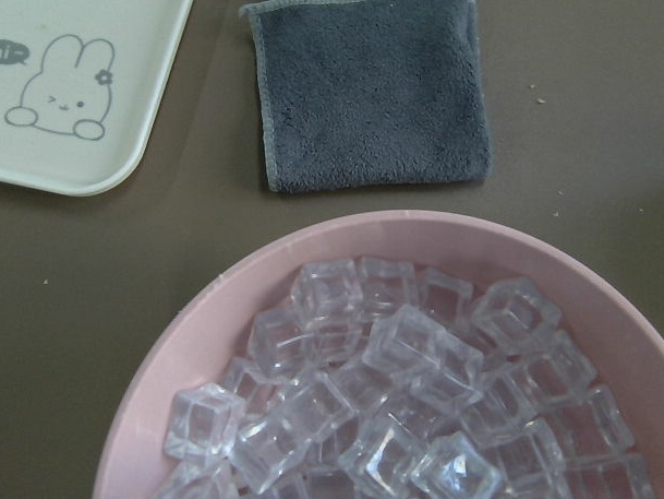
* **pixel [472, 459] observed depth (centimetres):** 19.3
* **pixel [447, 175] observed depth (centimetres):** 26.9
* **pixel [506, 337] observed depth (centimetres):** 19.8
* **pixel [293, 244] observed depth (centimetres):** 17.5
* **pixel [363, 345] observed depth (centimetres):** 20.8
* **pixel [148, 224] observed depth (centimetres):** 28.0
